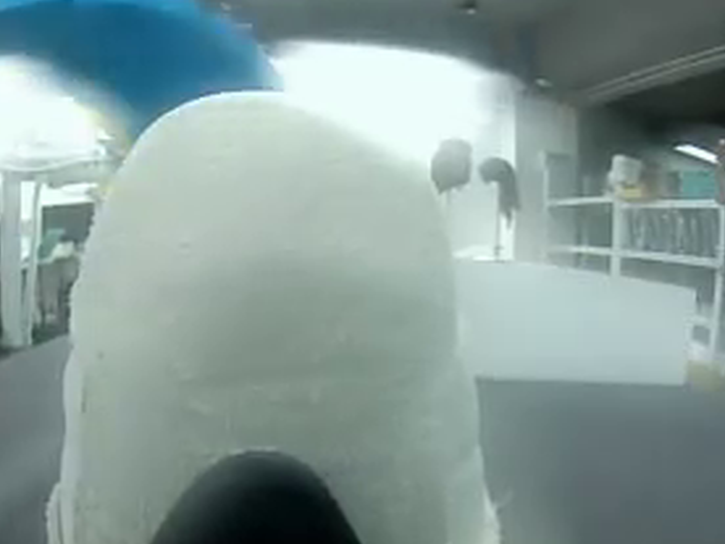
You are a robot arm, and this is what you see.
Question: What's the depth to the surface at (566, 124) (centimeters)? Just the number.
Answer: 528.1

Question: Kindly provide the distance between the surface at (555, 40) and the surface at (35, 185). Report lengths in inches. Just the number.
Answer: 181.5

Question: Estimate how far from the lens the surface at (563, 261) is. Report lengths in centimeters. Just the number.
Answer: 508.2

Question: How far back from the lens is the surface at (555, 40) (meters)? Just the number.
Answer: 4.736

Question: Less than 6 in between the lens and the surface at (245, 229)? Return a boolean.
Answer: true

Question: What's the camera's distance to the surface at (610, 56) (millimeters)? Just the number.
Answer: 4361

